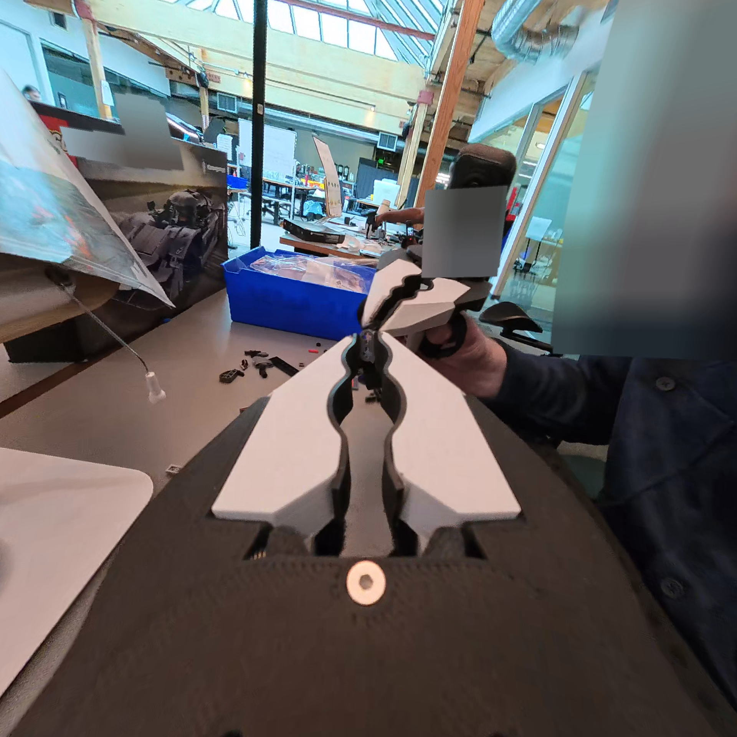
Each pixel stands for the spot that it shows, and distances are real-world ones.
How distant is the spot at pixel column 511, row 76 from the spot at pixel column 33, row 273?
7048 mm
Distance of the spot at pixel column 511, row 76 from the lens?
4913 mm
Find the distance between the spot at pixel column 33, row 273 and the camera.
160 mm
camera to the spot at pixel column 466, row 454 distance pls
76 mm
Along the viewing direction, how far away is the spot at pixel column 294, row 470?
72 mm
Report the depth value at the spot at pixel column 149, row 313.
477 mm
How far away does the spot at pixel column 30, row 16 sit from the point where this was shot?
4824 mm
